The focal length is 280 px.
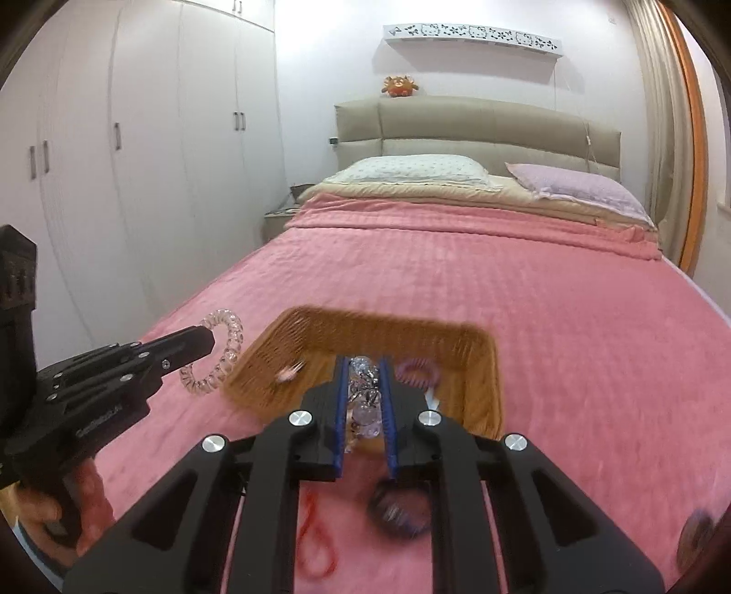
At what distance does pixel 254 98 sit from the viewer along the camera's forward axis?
1407 millimetres

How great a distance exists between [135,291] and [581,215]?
1917 mm

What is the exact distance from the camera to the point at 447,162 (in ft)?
3.598

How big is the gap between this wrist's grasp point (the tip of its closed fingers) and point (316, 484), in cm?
18.3

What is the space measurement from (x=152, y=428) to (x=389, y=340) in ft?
1.158

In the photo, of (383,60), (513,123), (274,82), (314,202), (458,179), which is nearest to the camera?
(458,179)

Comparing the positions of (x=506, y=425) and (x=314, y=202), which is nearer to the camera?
(x=506, y=425)

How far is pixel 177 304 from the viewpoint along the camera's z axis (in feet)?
3.806

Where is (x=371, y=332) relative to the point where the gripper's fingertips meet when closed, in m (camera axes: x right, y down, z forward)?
(0.008, 0.011, 0.244)

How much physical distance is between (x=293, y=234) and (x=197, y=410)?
2.395ft

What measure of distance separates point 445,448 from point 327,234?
89.7 centimetres

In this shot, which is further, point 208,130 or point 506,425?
point 208,130

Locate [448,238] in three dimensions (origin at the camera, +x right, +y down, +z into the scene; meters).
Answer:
(0.255, -0.176, 0.817)

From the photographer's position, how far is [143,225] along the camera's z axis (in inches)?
35.76

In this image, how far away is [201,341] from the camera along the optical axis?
147mm

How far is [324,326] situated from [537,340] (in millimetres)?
332

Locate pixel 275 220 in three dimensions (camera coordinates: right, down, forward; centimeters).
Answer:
(-57.6, -49.7, 172.5)

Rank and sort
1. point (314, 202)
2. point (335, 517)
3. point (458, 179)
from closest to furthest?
point (335, 517) → point (458, 179) → point (314, 202)

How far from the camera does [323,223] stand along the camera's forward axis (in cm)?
100.6

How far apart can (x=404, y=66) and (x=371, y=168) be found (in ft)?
3.154

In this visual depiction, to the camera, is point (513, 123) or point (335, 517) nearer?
point (335, 517)

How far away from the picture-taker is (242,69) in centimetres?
120.7

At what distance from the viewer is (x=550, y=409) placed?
270 millimetres

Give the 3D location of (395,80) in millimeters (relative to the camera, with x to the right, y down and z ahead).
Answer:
(197, -1349, 1370)

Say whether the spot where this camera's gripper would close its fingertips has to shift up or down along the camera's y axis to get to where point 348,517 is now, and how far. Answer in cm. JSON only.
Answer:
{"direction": "down", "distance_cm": 16.2}

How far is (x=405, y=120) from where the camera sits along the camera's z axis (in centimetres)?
139.8

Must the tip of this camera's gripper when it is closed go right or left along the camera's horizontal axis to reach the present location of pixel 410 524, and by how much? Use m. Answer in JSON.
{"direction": "right", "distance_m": 0.035}
